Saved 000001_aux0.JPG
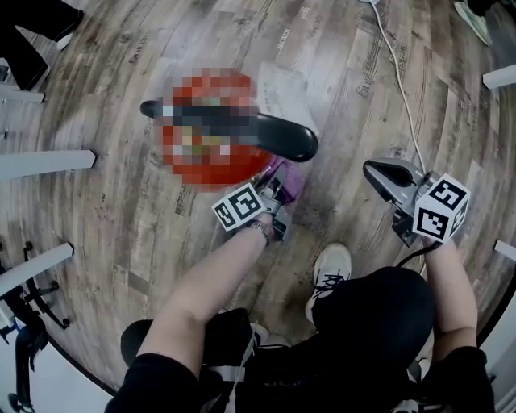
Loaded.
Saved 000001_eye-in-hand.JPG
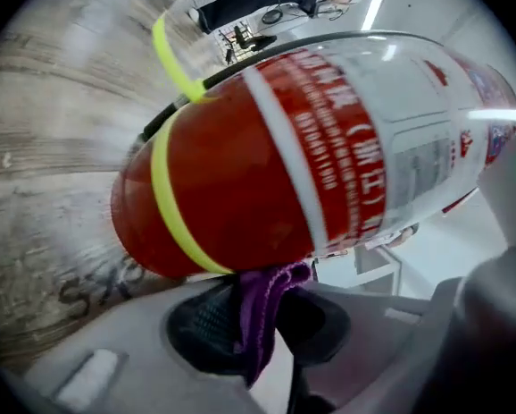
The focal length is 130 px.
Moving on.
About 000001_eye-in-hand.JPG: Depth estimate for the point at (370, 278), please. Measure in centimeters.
75.3 centimetres
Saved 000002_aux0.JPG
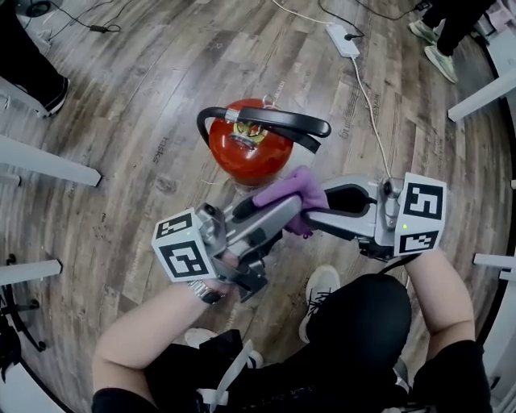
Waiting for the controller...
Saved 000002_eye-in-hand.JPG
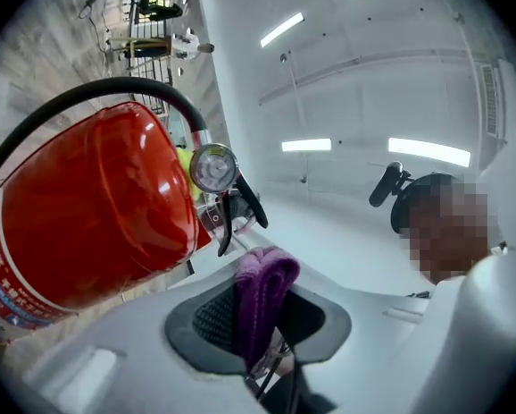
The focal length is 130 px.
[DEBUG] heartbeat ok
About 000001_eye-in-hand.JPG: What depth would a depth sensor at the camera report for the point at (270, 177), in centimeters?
4.3 centimetres
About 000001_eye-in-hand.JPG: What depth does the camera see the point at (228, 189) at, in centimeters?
4.5 centimetres
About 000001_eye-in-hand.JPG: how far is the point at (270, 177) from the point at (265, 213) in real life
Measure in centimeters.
1.3 centimetres
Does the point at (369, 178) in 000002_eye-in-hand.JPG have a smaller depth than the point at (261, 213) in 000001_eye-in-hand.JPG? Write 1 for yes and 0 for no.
0
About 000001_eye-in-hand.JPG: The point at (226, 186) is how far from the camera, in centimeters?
4.5 centimetres
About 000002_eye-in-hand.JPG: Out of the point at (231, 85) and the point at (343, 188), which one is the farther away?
the point at (231, 85)
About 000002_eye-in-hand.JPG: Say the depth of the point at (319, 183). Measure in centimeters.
299.0 centimetres
